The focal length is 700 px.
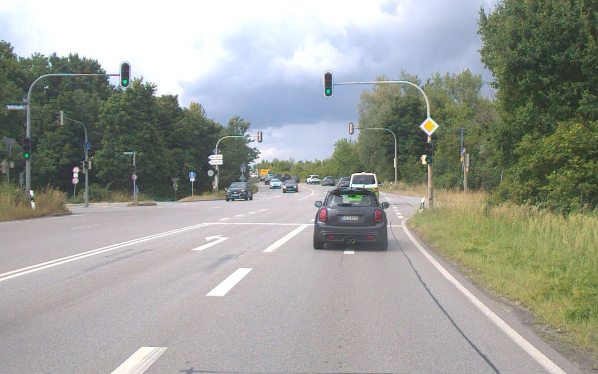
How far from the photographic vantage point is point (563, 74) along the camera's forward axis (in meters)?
24.8

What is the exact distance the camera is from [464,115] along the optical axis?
7820 cm

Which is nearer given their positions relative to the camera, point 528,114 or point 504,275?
point 504,275

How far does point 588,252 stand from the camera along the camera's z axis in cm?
1232

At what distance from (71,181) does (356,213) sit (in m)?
61.6

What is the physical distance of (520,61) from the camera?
2511 cm

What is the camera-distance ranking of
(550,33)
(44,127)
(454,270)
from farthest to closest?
(44,127)
(550,33)
(454,270)

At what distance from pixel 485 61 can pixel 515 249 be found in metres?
15.4

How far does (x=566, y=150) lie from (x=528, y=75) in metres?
3.29

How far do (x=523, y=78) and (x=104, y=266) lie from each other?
18.3m

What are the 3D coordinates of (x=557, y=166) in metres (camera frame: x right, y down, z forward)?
(9.64, -0.72, 25.62)

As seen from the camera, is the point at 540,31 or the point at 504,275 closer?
the point at 504,275

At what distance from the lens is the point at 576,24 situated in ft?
77.0

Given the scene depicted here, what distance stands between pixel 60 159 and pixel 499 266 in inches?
2515

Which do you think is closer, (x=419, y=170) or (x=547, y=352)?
(x=547, y=352)

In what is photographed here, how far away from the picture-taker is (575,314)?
773 centimetres

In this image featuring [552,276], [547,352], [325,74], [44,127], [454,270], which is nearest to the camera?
[547,352]

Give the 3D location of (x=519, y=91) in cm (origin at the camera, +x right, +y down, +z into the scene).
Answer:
(838, -347, 2617)

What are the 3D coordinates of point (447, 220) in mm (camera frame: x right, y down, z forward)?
(4993, 1076, 23356)

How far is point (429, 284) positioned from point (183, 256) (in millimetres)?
5798

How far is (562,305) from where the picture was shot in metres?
8.49

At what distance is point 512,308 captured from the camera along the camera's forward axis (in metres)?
8.77

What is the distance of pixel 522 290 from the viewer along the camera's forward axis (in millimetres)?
9641
